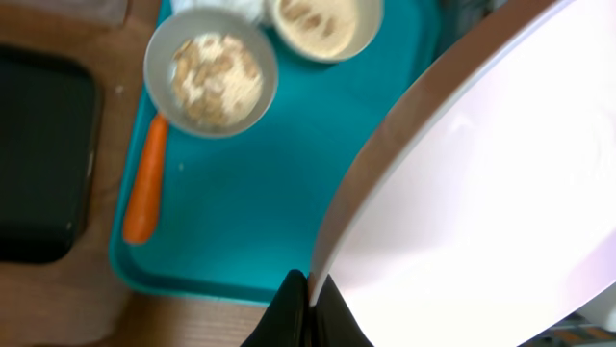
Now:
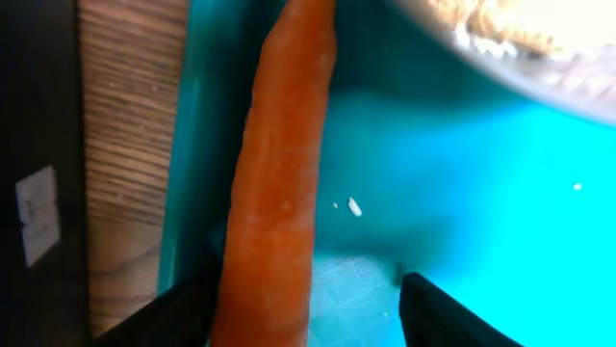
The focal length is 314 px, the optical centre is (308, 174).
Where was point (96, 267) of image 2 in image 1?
[93, 191]
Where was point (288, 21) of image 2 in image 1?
[160, 119]
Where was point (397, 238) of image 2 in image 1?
[196, 177]
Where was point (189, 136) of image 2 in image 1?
[133, 145]
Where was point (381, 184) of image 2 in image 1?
[190, 160]
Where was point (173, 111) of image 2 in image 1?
[127, 140]
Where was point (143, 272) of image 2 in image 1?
[111, 193]
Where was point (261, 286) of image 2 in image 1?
[152, 179]
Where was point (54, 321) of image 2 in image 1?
[83, 201]
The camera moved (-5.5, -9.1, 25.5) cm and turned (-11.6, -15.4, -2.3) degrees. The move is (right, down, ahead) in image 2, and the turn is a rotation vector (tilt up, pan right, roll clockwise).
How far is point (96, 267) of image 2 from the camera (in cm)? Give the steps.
Match in image 1: (93, 191)
Lens distortion: small
With the camera's turn undone = (93, 191) rotated by (11.6, 15.4, 2.3) degrees = (199, 123)
Shift in y = 123 - 267 = -144 px
Pixels from centre = 123 - 174 = -51 px
Depth = (focal length * move down - pixels from centre * move ahead) / shift = (314 * (-9.1) - (-51) * 25.5) / (-144) = (-2857.4 - (-1300.5)) / (-144) = -1556.9 / (-144) = 10.8 cm
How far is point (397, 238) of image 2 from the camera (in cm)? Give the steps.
Match in image 1: (196, 177)
Lens distortion: small
With the camera's turn undone = (196, 177) rotated by (11.6, 15.4, 2.3) degrees = (285, 111)
Shift in y = 111 - 238 = -127 px
Pixels from centre = 111 - 174 = -63 px
Depth = (focal length * move down - pixels from centre * move ahead) / shift = (314 * (-9.1) - (-63) * 25.5) / (-127) = (-2857.4 - (-1606.5)) / (-127) = -1250.9 / (-127) = 9.8 cm
